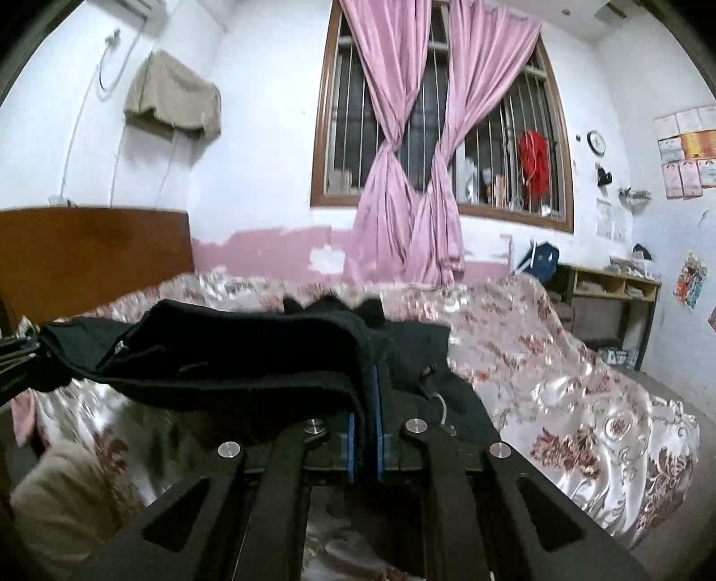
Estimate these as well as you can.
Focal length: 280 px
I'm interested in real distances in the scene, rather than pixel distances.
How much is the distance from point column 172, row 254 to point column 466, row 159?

That's roughly 1.92 meters.

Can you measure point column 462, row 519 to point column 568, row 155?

Around 2.28 meters, point to point.

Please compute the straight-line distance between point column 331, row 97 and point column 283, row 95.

0.33 meters

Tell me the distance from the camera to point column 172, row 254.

I'd estimate 1.39 meters.

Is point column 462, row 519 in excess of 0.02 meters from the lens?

yes

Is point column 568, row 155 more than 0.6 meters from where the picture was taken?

yes

